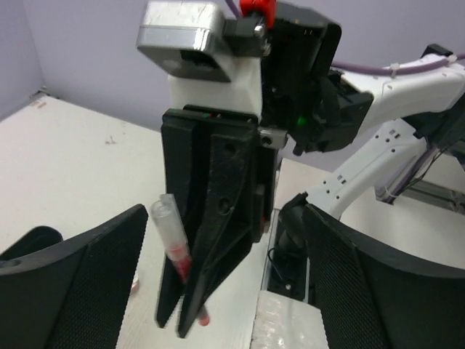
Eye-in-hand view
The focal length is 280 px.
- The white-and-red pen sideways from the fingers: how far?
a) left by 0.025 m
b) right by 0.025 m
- a) left by 0.025 m
